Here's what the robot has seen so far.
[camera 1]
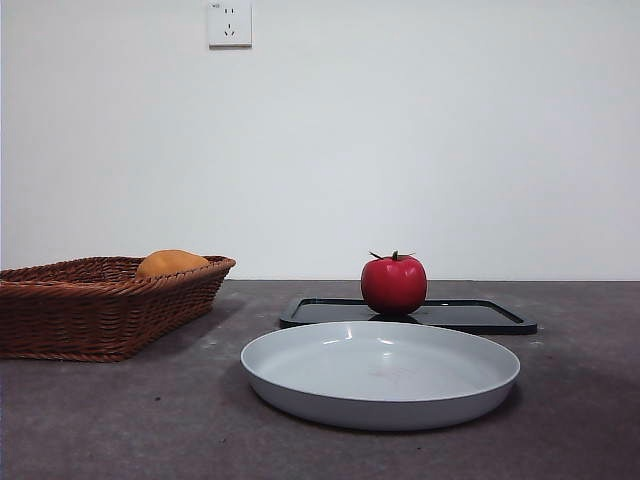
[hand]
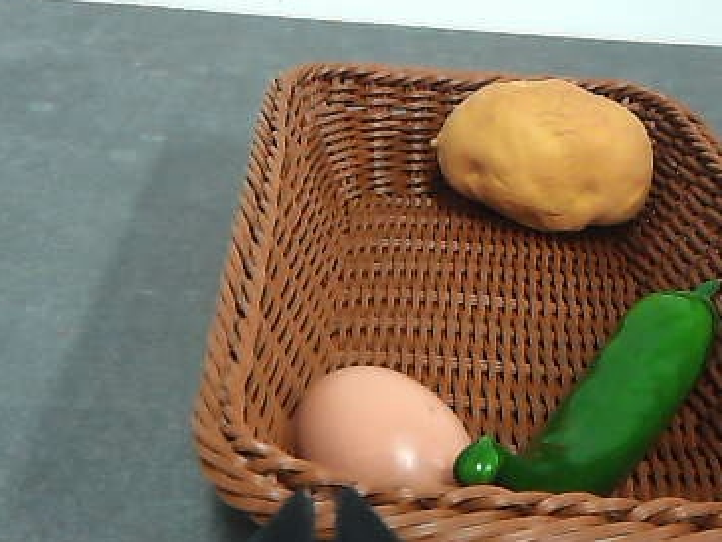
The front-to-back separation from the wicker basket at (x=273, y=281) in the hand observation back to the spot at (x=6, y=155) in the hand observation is 7 inches.
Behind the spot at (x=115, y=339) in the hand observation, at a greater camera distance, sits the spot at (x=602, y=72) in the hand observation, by 13 inches.
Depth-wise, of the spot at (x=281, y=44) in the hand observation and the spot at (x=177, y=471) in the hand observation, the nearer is the spot at (x=177, y=471) in the hand observation.
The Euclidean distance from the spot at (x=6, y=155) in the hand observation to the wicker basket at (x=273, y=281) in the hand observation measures 10 inches.
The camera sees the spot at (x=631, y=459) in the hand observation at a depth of 10 inches.
